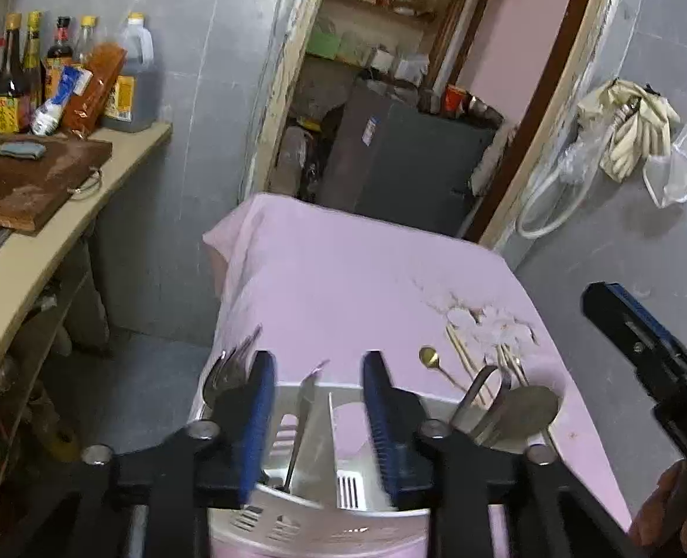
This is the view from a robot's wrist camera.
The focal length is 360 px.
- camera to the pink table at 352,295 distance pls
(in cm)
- Around 45.2 centimeters.
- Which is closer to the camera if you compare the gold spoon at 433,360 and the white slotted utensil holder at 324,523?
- The white slotted utensil holder is the nearer one.
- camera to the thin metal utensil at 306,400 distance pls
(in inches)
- I'd estimate 7.3 inches.
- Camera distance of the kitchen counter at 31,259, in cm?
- Its depth is about 29.6 centimeters.
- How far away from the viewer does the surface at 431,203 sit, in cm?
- The depth is 135.6 centimeters.
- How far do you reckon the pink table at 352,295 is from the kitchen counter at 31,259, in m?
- Looks like 0.399 meters.
